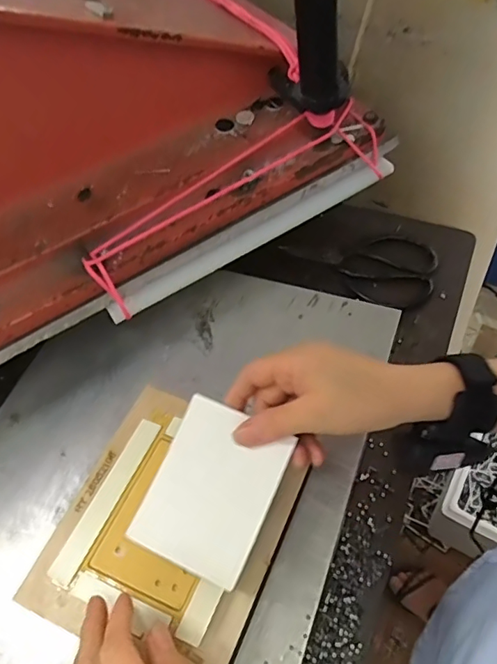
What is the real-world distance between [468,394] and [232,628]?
22.1cm

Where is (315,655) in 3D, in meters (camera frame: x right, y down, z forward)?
(0.049, 0.232, 0.365)

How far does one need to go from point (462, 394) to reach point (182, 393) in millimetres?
243

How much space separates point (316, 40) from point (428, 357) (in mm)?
301

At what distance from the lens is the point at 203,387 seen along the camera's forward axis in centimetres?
47.1

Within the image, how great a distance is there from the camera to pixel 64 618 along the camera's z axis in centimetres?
36.6

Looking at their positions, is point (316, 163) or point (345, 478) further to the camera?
point (316, 163)

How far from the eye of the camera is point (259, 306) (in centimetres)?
50.7

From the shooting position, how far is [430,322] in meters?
0.51

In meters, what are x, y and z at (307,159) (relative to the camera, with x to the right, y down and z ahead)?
(0.057, -0.164, 0.482)

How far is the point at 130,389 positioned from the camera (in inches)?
18.63

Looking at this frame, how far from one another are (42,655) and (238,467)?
18.7cm

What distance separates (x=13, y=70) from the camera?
395 mm

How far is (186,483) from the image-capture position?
370 millimetres

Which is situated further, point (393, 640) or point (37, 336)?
point (393, 640)

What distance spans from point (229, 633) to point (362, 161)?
1.372 ft

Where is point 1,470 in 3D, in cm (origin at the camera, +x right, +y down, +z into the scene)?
(-20.4, 11.6, 45.4)

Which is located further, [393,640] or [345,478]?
[393,640]

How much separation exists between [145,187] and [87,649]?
1.135 feet

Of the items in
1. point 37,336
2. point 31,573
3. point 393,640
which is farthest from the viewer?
point 393,640

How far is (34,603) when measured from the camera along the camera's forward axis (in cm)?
37.4

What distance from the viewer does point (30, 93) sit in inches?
16.11

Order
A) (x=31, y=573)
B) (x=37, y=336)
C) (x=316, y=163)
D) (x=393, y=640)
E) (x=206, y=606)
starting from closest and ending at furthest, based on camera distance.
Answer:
1. (x=206, y=606)
2. (x=31, y=573)
3. (x=37, y=336)
4. (x=316, y=163)
5. (x=393, y=640)
